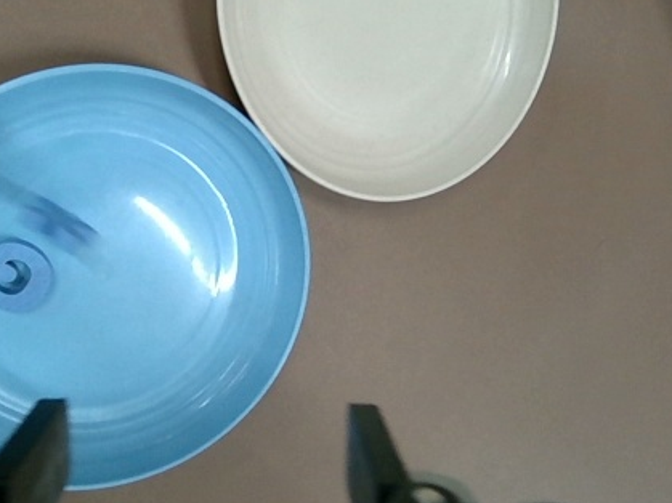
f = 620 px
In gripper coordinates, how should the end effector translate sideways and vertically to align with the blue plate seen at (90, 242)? 6.3cm left, 3.6cm up.
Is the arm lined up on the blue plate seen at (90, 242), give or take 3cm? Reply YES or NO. NO.
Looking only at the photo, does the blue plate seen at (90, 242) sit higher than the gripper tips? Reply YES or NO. YES.
